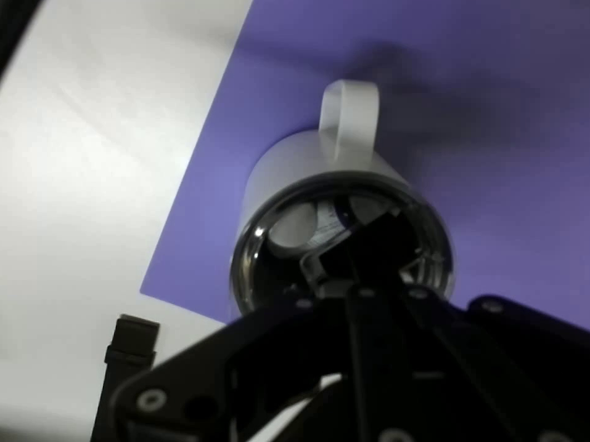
Question: Straight-line distance, the cup near (287, 162) to the reflective lid near (292, 227) in mm? Roughly is fine.
Answer: I'd say 37 mm.

Question: How much more distant from the viewpoint is point (295, 34) than the reflective lid near (292, 227) in mm? Roughly is fine.
Answer: Around 56 mm deeper.

Question: How far off is the cup near (287, 162) from whoever took this picture in mm? Roughly is fine.
Answer: Estimated at 199 mm.

Question: Depth reading at point (184, 255) in mm? Roughly is fine.
Answer: The depth is 274 mm.

Question: which one closer to camera, point (524, 269) or point (140, 122)?
Answer: It looks like point (140, 122) is nearer.

